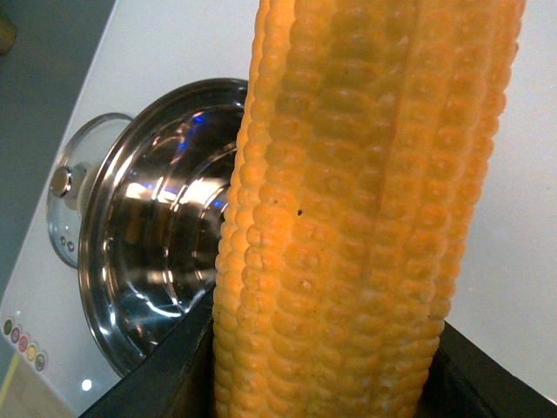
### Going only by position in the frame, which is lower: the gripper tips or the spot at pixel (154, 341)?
the spot at pixel (154, 341)

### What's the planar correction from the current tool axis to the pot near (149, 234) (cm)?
14.1 cm to the left, then 12.6 cm down

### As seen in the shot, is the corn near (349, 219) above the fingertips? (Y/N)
Y

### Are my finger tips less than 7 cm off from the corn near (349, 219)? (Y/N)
Y

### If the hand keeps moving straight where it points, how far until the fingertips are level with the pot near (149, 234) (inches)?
~8.6 in

